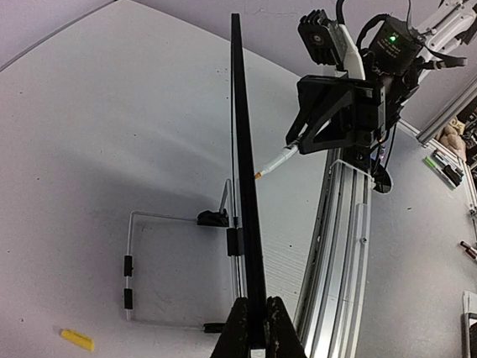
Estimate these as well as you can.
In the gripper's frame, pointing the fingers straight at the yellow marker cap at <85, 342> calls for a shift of 211 mm to the left and 215 mm down.
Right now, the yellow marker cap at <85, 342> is 309 mm from the gripper tips.
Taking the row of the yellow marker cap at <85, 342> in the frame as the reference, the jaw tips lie above it.
